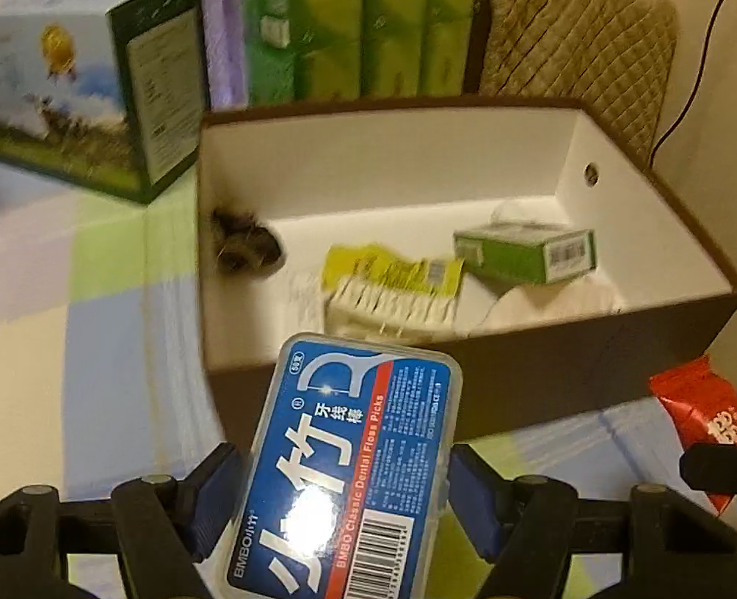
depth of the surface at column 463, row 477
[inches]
5.1in.

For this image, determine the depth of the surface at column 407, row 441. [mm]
I'd say 142mm.

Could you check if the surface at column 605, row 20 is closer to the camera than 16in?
no

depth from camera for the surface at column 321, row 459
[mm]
Roughly 140mm.

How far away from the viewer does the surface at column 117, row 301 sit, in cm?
Approximately 41.5cm.

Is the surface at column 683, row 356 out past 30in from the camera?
no

